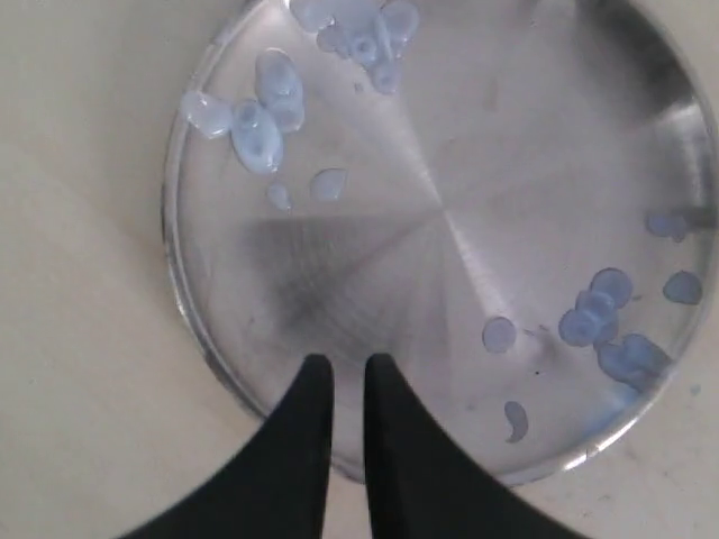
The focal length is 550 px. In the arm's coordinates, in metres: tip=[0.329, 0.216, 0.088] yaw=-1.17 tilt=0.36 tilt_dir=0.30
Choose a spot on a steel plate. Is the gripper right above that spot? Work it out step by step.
Steel plate: pixel (449, 215)
Spot straight below the gripper: (343, 330)
Offset right in the image: about 0.040 m
Offset up in the image: about 0.045 m
Image right, in the arm's axes = (cos(yaw), sin(yaw)) = (cos(-1.17), sin(-1.17)) = (0.390, -0.921)
Image up, in the arm's axes = (-sin(yaw), cos(yaw)) = (0.921, 0.390)
Move = offset right * image right + offset up * image up = 0.040 * (0.390, -0.921) + 0.045 * (0.921, 0.390) = (0.057, -0.019) m
Goal = tip + move = (0.329, 0.216) + (0.057, -0.019) = (0.386, 0.197) m
Distance to move = sqrt(0.057^2 + (-0.019)^2) = 0.060 m
Lined up (within 0.02 m)? 0.060 >= 0.02, so no
